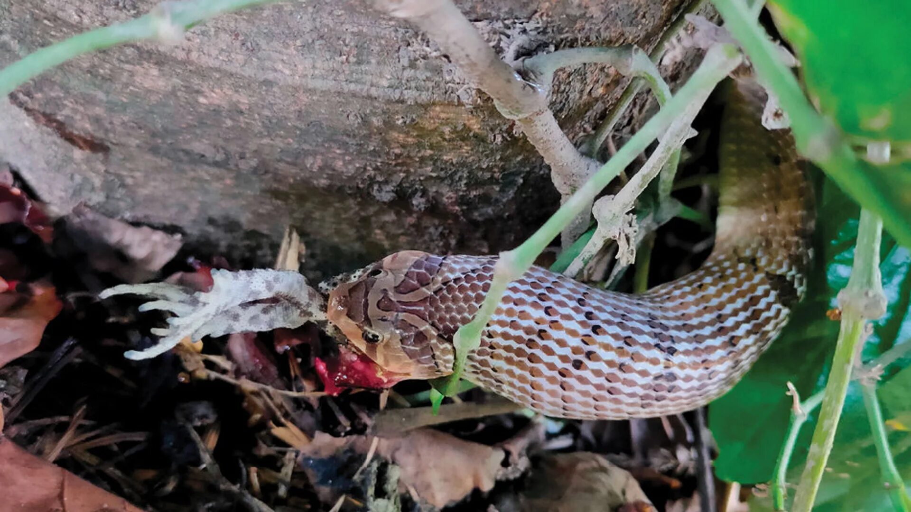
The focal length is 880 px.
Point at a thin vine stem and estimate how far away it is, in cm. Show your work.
Location: (579, 200)
Edges: (433, 400), (729, 45)
Size in the image = sqrt((729 - 433)^2 + (400 - 45)^2) = 462 px
Physical size: about 9.0 cm
Distance = focal length * physical size / size in the image = 880 * 9.0 / 462 = 17.1 cm
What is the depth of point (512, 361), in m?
0.240
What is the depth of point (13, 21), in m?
0.218
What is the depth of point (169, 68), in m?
0.218
